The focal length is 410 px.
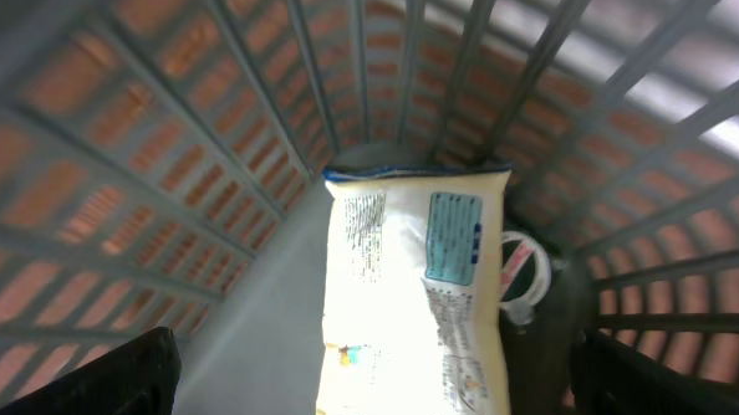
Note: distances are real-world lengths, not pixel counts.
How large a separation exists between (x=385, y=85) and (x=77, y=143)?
0.177 metres

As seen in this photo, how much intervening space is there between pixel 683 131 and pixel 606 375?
0.141 meters

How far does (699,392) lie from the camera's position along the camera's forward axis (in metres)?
0.063

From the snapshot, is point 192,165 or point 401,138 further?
point 401,138

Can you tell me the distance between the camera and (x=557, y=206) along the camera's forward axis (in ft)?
0.888

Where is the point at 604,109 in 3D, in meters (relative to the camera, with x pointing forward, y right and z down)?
(0.187, 0.109, -0.046)

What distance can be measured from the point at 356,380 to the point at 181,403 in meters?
0.130

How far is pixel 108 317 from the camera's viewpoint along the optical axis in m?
0.196

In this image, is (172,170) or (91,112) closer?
(91,112)

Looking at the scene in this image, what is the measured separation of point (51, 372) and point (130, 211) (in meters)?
0.086

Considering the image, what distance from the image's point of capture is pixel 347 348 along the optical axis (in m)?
0.263

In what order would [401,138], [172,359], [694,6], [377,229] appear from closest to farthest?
[172,359], [694,6], [377,229], [401,138]

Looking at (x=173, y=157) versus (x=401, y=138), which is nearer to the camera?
(x=173, y=157)

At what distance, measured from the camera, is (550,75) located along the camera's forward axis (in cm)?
19.1

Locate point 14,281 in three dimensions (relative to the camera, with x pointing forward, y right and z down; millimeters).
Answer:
(142, -127, 26)

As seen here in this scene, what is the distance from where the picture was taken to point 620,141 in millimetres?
195

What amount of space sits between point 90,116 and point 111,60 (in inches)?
0.79

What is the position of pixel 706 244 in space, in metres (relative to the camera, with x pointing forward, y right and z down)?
(0.198, 0.167, 0.018)

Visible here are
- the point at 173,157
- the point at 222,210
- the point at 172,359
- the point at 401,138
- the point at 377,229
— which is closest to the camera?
the point at 172,359

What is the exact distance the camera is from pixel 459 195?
0.258 metres

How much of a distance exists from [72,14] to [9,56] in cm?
2.0

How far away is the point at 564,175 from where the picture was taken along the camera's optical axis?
0.792 feet

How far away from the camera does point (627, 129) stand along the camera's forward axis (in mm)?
188
